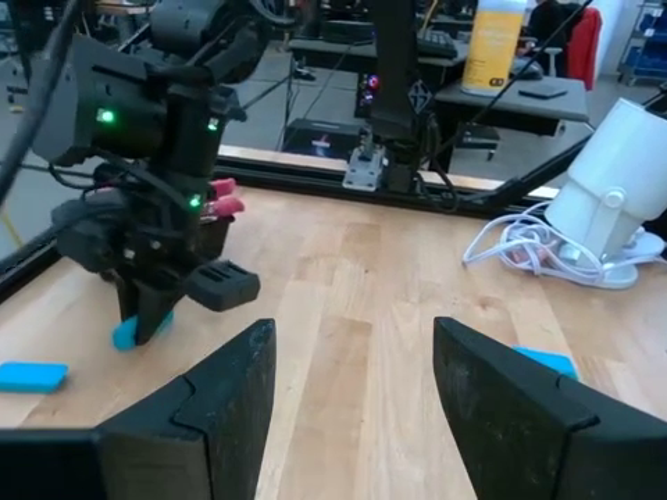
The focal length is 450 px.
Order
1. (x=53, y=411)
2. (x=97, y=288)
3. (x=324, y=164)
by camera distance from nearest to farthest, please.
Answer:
(x=53, y=411) → (x=97, y=288) → (x=324, y=164)

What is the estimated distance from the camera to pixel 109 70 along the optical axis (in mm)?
261

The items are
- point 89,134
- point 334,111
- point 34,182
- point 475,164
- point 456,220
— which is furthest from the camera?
point 334,111

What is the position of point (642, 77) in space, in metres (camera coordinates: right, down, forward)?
(3.268, -1.832, 4.921)

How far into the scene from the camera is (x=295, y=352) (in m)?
0.391

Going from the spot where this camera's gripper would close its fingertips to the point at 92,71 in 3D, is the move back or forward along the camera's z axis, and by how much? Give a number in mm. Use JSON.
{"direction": "forward", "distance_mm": 143}

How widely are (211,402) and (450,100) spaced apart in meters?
1.158

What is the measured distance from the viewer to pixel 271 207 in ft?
2.094

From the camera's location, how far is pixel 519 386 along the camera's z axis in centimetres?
7.1

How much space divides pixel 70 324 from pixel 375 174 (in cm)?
48.0

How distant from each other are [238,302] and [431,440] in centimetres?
17.2

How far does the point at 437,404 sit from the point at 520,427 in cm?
30.5

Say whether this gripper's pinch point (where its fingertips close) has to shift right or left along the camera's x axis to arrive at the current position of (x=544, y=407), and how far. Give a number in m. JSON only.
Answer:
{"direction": "right", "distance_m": 0.026}

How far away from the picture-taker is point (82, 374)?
0.343 meters

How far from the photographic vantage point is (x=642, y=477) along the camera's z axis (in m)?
0.048

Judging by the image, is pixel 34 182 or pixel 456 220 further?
pixel 34 182

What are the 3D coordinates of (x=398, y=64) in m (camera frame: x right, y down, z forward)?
(0.079, -0.229, 0.562)

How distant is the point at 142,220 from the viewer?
308mm

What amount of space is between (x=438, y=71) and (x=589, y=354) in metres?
0.893

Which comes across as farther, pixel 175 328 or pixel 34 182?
pixel 34 182

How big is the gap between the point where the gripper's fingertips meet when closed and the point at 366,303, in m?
0.356

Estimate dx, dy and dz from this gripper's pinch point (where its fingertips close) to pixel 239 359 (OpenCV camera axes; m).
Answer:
(-0.021, 0.000, -0.029)

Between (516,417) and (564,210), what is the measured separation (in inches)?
20.61

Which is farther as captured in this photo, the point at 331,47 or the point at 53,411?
the point at 331,47

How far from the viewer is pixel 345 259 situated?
0.537 meters

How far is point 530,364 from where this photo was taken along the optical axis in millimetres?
81

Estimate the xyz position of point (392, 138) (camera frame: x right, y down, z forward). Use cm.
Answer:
(8.3, -15.8, 64.4)
